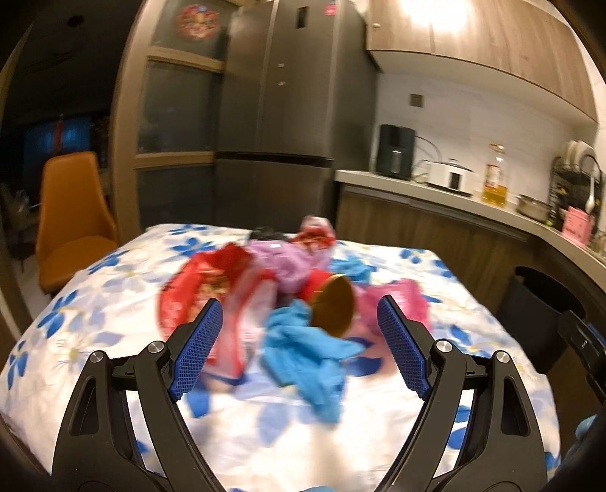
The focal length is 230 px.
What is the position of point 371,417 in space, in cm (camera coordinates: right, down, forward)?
(6.5, 16.1, 15.7)

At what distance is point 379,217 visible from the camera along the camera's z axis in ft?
3.159

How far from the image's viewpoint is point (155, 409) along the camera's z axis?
4.2 cm

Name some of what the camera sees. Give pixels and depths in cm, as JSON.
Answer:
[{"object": "flowered tablecloth", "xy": [114, 303], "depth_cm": 22.6}]

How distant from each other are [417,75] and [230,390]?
1710mm

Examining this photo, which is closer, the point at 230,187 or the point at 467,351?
the point at 467,351

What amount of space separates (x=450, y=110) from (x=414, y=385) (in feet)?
5.205

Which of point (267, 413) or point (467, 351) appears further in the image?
point (467, 351)

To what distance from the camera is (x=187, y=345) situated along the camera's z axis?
7.5 centimetres

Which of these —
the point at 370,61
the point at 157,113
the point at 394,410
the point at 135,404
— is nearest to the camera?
the point at 135,404

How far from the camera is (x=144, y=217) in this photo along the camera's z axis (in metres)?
1.009

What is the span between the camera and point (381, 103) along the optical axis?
1.266m

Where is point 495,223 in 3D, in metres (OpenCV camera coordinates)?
(0.794, -0.071, 0.686)

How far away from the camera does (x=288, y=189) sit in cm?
101.0

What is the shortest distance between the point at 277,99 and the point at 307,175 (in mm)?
395

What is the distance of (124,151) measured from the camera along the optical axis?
0.783 meters

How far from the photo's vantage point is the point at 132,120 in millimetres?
758

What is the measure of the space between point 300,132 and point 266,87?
1.050 ft
